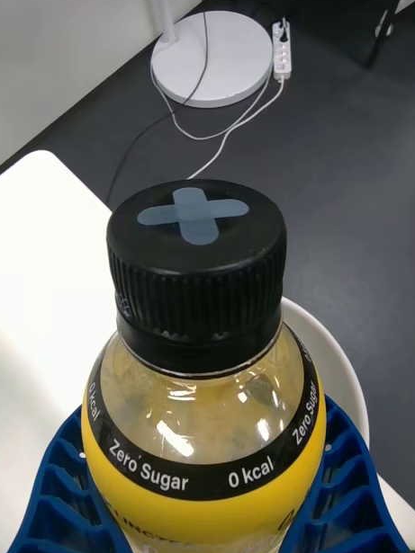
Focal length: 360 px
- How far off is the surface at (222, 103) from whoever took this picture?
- 1.57 m
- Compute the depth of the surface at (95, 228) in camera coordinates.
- 0.59 m
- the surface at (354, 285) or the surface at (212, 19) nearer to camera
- the surface at (354, 285)
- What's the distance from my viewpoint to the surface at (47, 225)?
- 0.60 m
